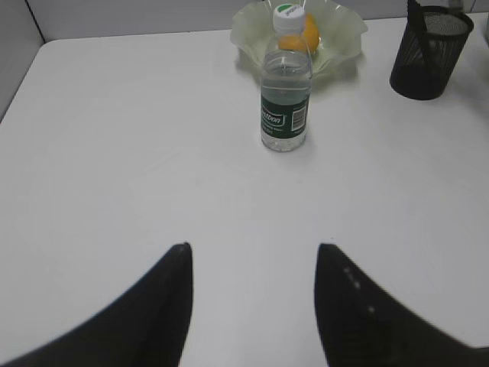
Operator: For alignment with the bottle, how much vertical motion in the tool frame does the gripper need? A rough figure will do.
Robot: Up by 34 mm.
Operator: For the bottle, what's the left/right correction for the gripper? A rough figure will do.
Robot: Right by 39 mm.
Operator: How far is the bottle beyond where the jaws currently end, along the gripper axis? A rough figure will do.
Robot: Approx. 314 mm.
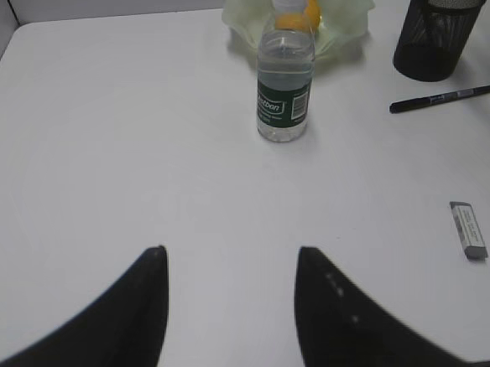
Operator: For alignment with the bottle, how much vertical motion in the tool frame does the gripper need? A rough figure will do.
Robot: Up by 32 mm.
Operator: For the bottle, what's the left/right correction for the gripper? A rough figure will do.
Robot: Right by 57 mm.
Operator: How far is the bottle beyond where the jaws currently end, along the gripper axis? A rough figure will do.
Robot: Approx. 311 mm.
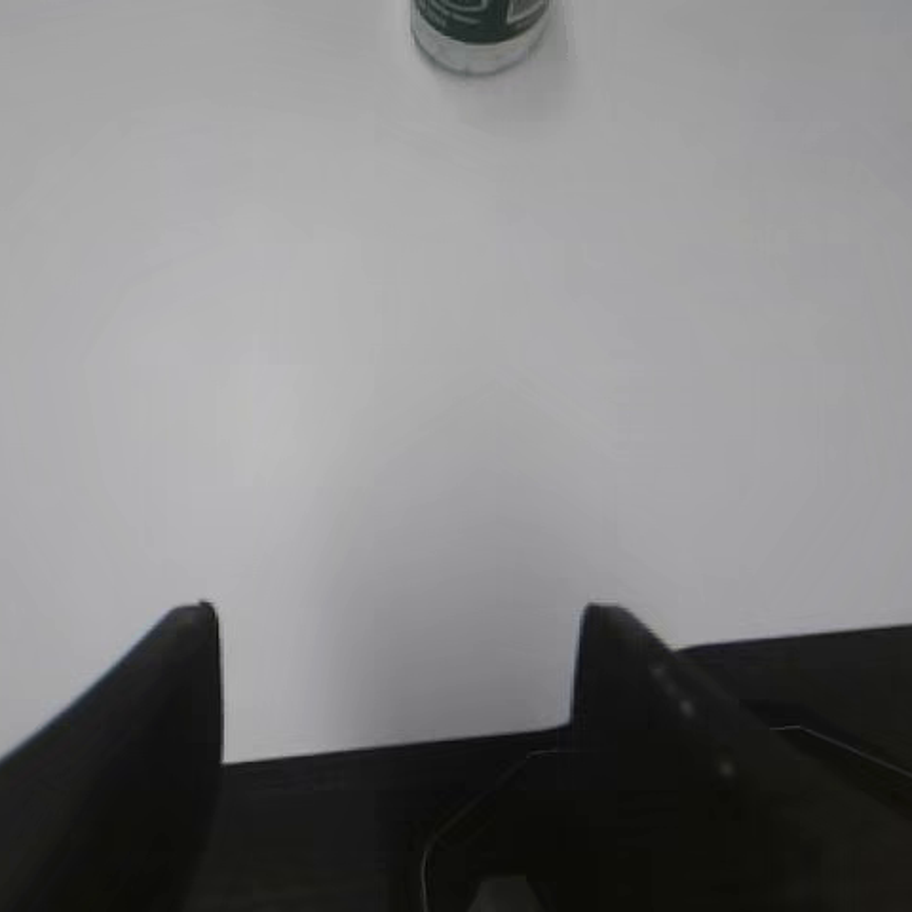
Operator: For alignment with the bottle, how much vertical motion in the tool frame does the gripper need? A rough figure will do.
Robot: Up by 85 mm.
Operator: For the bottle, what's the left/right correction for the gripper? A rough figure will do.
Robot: Right by 35 mm.
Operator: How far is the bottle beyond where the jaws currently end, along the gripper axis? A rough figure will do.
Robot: Approx. 304 mm.
